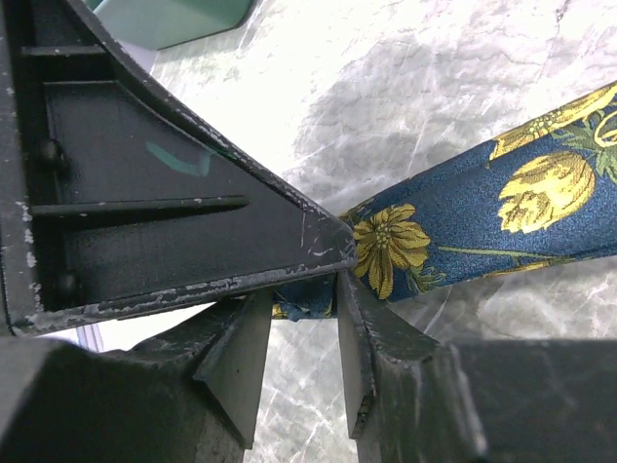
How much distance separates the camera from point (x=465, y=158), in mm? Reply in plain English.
As far as I can tell, point (x=465, y=158) is 129 millimetres from the camera.

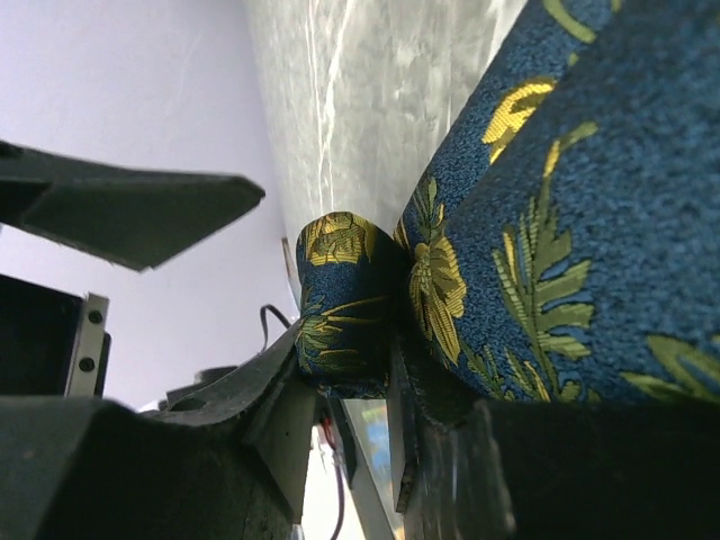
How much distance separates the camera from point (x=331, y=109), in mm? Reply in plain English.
As far as I can tell, point (x=331, y=109) is 195 millimetres from the camera.

